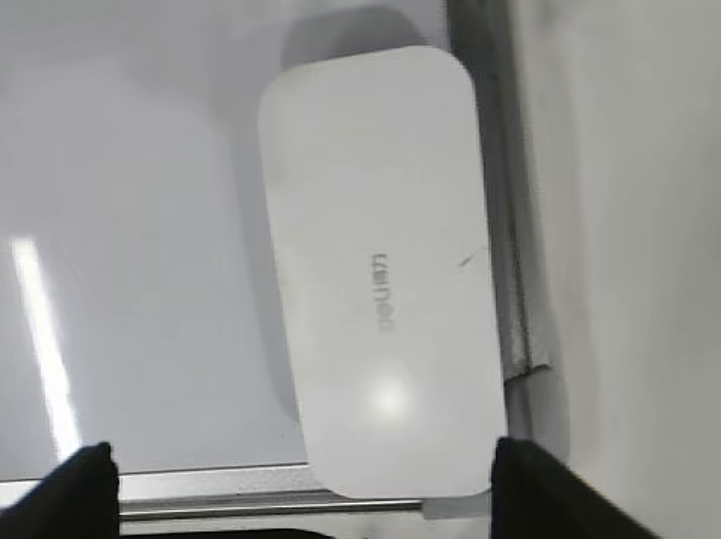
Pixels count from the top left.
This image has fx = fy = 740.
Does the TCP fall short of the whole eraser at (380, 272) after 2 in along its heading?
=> Yes
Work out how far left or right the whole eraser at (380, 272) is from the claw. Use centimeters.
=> It comes to 2.5 cm right.
